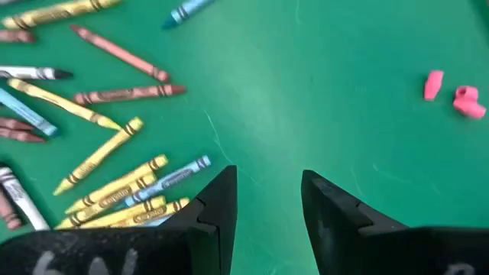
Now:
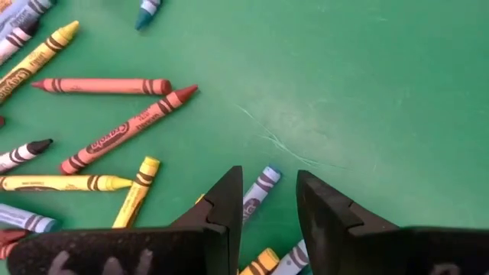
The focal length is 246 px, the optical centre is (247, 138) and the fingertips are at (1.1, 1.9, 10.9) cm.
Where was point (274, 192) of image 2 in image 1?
[204, 170]
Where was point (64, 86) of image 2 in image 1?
[95, 41]
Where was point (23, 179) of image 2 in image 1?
[43, 93]
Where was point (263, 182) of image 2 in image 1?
[200, 163]
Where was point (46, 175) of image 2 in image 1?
[62, 98]
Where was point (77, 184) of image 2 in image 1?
[83, 113]
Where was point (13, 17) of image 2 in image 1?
out of view
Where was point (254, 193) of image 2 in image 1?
[192, 166]
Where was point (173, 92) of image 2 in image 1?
[170, 84]
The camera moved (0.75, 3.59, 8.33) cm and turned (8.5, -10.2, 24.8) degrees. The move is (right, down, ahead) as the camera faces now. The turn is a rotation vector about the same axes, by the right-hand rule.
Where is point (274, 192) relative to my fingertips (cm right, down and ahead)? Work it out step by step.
In image 1: (204, 170)
Lens distortion: small
Without the rotation = (204, 170) rotated by (-8.5, 10.2, -24.8) degrees = (272, 213)
Parallax in y = 213 - 192 = 21 px
Pixels from centre = 213 - 138 = 75 px
Depth = (focal length * move down - pixels from centre * move ahead) / parallax = (246 * 3.59 - 75 * 8.33) / 21 = (883.14 - 624.75) / 21 = 258.39 / 21 = 12.3 cm
Right of the camera = (x - centre x) * depth / focal length = (274 - 247) * 12.3 / 246 = 1.4 cm
Down from the camera = (y - centre y) * depth / focal length = (192 - 138) * 12.3 / 246 = 2.7 cm
Offset = (right, down, depth) - fingertips = (1.4, 2.7, 12.3) - (1.1, 1.9, 10.9) = (0.3, 0.8, 1.4) cm
Between the fingers? maybe
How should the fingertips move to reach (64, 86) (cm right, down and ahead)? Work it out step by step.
In image 1: (95, 41)
Lens distortion: small
Without the rotation = (95, 41) rotated by (-8.5, 10.2, -24.8) degrees = (137, 141)
Parallax in x = 137 - 64 = 73 px
Pixels from centre = 137 - 247 = -110 px
Depth = (focal length * move right - pixels from centre * move ahead) / parallax = (246 * 0.75 - (-110) * 8.33) / 73 = (184.5 - (-916.3)) / 73 = 1100.8 / 73 = 15.1 cm
Right of the camera ≈ -11.4 cm
Down from the camera ≈ -3.2 cm
Offset = (right, down, depth) - fingertips = (-11.4, -3.2, 15.1) - (1.1, 1.9, 10.9) = (-12.5, -5.1, 4.2) cm
Between the fingers? no
